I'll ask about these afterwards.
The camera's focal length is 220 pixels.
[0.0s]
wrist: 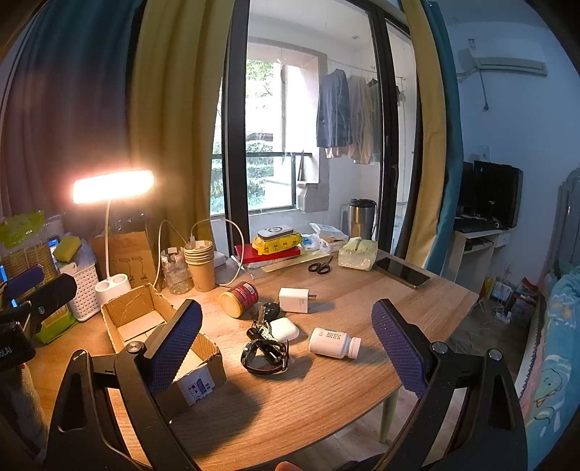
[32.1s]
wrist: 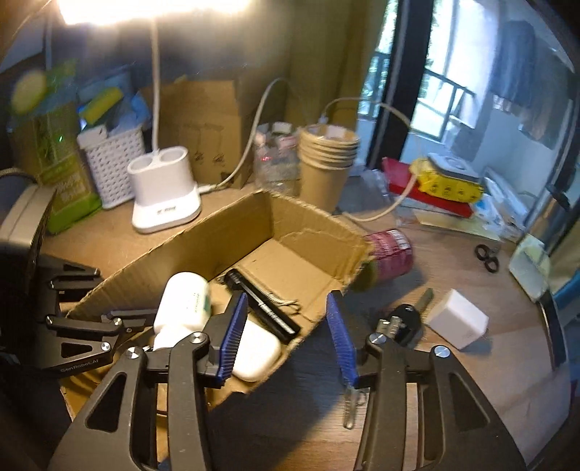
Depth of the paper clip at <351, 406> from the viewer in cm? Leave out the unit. 14.0
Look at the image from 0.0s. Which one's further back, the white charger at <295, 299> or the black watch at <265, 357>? white charger
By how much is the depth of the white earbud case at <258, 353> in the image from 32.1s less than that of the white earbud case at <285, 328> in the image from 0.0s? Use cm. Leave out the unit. 20.9
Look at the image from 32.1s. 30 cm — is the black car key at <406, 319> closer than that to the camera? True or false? True.
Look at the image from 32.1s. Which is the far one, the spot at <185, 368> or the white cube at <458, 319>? white cube at <458, 319>
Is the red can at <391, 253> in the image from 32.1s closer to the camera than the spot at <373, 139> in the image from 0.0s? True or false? True.
